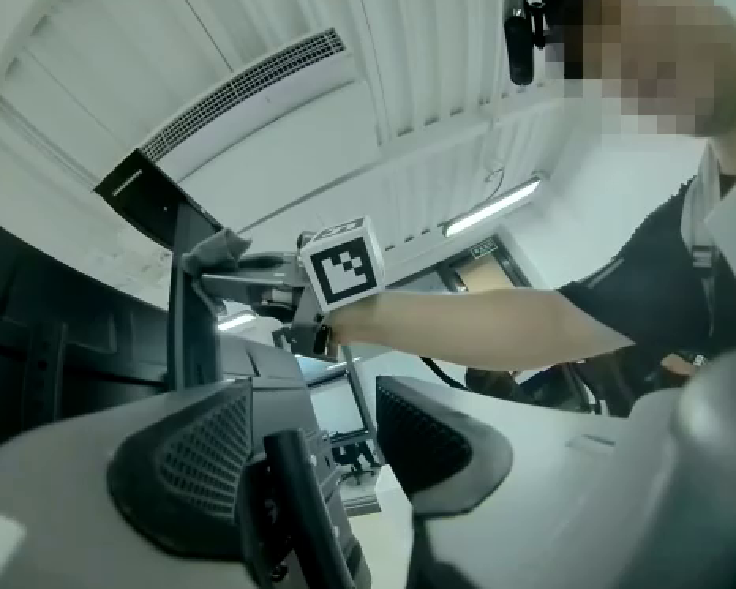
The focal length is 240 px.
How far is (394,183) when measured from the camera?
6.646 feet

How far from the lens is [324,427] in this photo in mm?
3036

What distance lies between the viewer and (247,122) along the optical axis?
31.41 inches

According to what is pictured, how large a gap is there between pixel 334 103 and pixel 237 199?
2.383ft

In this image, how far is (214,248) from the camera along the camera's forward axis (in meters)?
0.201

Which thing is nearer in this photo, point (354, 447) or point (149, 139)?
point (149, 139)

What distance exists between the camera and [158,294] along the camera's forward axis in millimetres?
1728

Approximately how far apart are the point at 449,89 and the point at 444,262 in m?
2.380

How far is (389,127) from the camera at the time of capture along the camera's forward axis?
1.459 meters

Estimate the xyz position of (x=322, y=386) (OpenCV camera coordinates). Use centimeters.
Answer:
(-58.1, 126.9, 317.7)

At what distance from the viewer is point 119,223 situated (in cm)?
90.4

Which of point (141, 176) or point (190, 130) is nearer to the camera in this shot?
point (141, 176)

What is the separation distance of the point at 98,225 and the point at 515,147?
11.989 feet

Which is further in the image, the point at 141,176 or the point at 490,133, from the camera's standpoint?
the point at 490,133

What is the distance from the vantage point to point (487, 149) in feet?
6.606

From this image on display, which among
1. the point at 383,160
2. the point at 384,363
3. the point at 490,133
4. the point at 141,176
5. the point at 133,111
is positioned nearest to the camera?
the point at 141,176

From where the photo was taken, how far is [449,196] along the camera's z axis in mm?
2545

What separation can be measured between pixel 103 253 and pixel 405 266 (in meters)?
3.155

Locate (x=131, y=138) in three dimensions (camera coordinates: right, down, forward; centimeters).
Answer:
(-121.8, -81.9, 70.8)

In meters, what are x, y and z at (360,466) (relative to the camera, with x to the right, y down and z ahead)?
(-0.009, 2.845, 3.607)

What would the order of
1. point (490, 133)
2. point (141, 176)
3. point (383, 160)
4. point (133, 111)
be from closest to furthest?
point (141, 176)
point (133, 111)
point (383, 160)
point (490, 133)

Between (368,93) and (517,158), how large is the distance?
2255 millimetres

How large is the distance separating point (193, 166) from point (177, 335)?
1.133m
